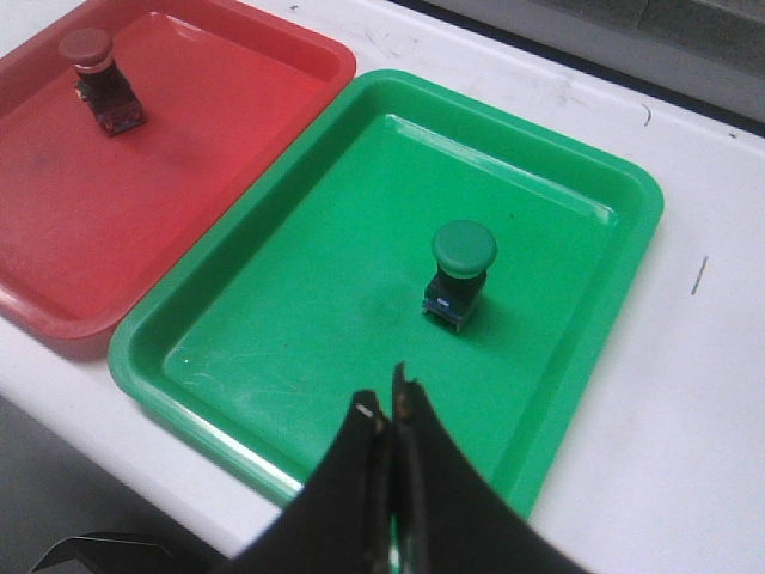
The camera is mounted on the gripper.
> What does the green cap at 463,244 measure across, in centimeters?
3.6
